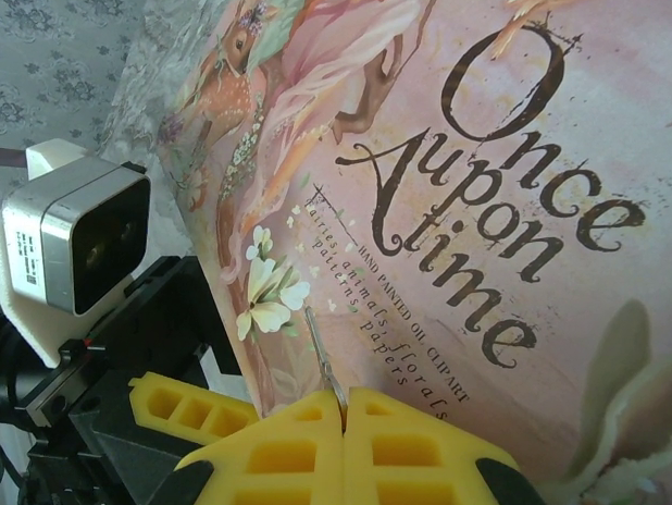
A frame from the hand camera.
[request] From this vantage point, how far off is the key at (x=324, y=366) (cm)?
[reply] 11.2 centimetres
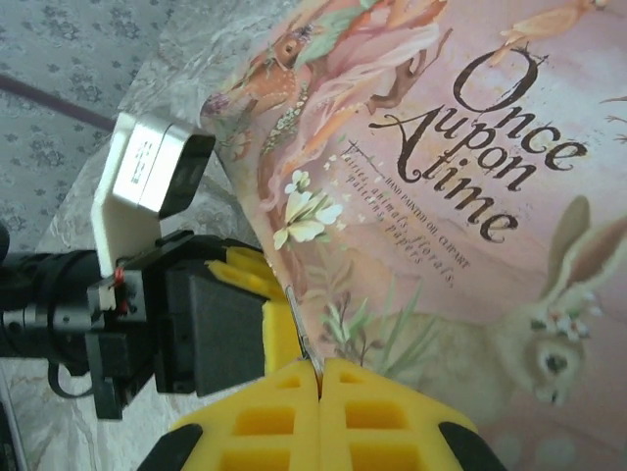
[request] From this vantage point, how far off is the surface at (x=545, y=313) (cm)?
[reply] 10.1 centimetres
